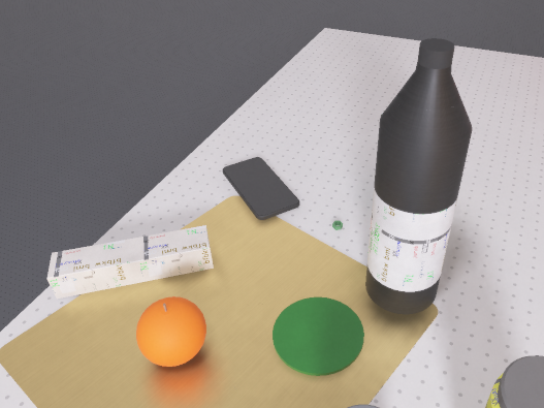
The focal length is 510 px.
- Tell which is farther away: the bottle @ (417, 183) or the coaster @ (318, 336). Answer in a sentence.
- The coaster is further.
- Say which is nearer to the lens: the box @ (129, 261) or the phone @ (260, 188). Tell me briefly.
- The box, it seems.
- Say the depth of point (396, 288). (Unit: centimetres) Tell me briefly.
- Around 56.7 cm.
- Checking: how far is point (482, 391) from my camera right now (centimetres)? Tell me briefly.
- About 51.0 cm from the camera.
